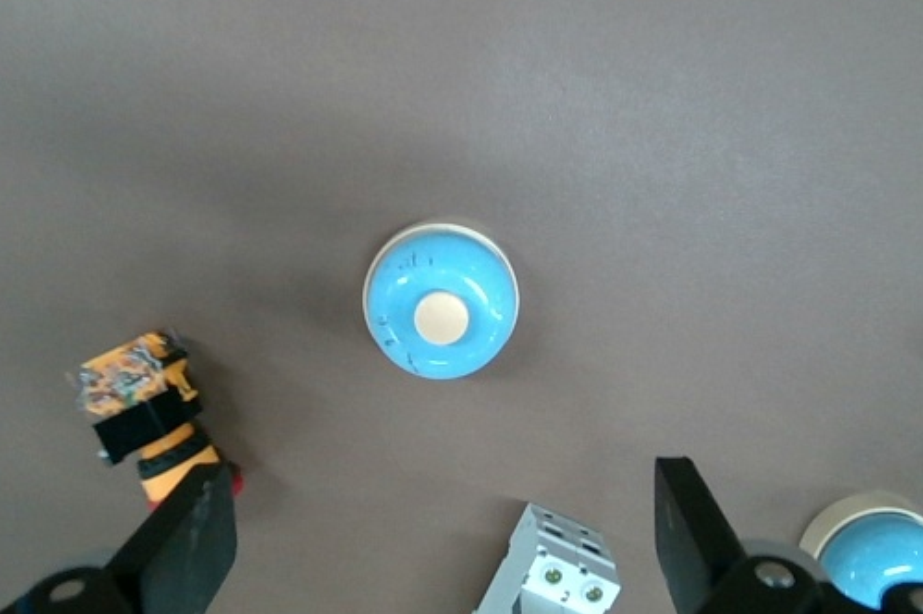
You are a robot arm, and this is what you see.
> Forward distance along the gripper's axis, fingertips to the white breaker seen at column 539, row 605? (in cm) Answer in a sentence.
The forward distance from the fingertips along the approach axis to the white breaker seen at column 539, row 605 is 9.3 cm.
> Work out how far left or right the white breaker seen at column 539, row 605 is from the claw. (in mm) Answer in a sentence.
Centering the tool tip on the white breaker seen at column 539, row 605 calls for a sideways translation of 30 mm right.
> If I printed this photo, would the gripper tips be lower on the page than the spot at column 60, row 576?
No.
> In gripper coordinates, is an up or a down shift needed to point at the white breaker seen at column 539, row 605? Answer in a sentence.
To aim directly at the white breaker seen at column 539, row 605, the end effector must shift, in its own frame, down.
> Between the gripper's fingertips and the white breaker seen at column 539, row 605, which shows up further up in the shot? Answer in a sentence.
The gripper's fingertips are further up in the shot.
